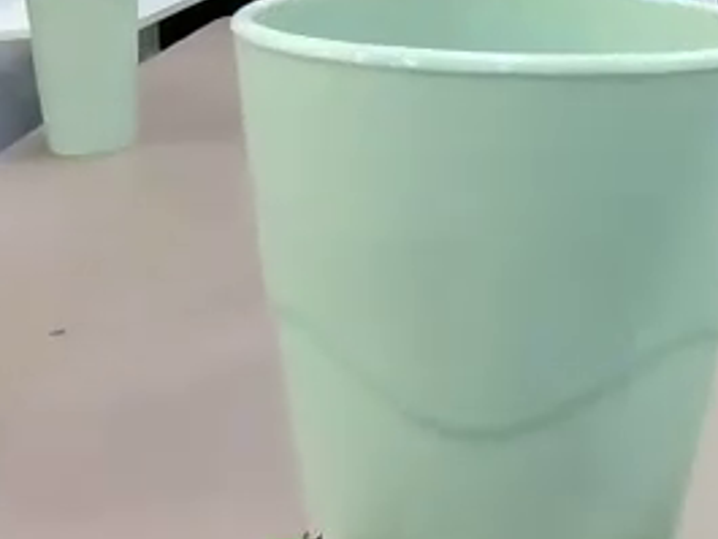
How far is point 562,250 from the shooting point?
0.427 feet

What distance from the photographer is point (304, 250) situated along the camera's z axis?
0.475ft

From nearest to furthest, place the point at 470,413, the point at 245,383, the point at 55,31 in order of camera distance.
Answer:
the point at 470,413 → the point at 245,383 → the point at 55,31

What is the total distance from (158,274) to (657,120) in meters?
0.37

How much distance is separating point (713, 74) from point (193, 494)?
9.08 inches

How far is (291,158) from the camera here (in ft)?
0.46

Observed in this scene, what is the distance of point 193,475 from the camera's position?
1.039 ft

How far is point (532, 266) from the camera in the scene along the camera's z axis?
0.13 meters

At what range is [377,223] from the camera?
0.13 m

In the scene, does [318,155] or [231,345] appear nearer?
[318,155]

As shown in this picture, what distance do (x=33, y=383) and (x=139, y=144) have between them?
33.6 cm

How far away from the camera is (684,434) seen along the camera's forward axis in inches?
6.29

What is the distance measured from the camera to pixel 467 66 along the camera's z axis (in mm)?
120

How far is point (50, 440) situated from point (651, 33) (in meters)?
0.25

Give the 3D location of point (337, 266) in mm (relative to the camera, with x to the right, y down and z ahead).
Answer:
(-3, 0, 141)

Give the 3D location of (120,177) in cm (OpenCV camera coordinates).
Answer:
(-15.3, -5.8, 61.6)

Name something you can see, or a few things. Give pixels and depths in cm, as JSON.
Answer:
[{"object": "mint cup", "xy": [499, 372], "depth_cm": 13.9}]

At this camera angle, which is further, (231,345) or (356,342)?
(231,345)
